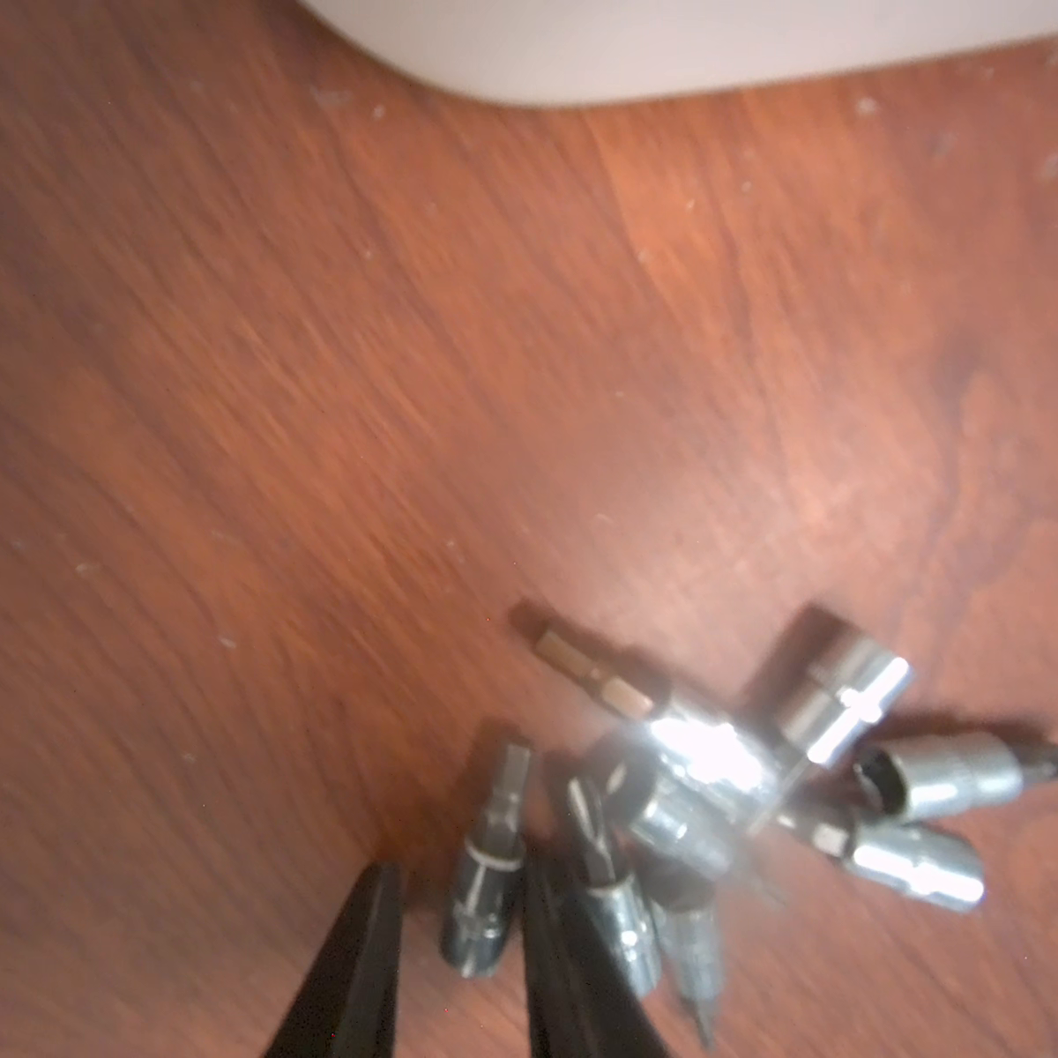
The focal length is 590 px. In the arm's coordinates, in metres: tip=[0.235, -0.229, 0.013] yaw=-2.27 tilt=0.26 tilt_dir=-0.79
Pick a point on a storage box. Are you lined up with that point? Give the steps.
Storage box: at (733, 46)
Going straight down, the gripper lands at: (470, 874)
Offset right in the picture ~ 0.031 m
Offset up in the picture ~ 0.108 m
Picture right, in the arm's axes = (cos(yaw), sin(yaw)) = (cos(-2.27), sin(-2.27)) = (-0.644, -0.765)
Picture up, in the arm's axes = (-sin(yaw), cos(yaw)) = (0.765, -0.644)
Move = offset right * picture right + offset up * picture up = 0.031 * (-0.644, -0.765) + 0.108 * (0.765, -0.644) = (0.063, -0.093) m
New position = tip + move = (0.235, -0.229) + (0.063, -0.093) = (0.298, -0.322) m
Distance to move = sqrt(0.063**2 + (-0.093)**2) = 0.112 m
Lined up (within 0.02 m)? 0.112 >= 0.02, so no
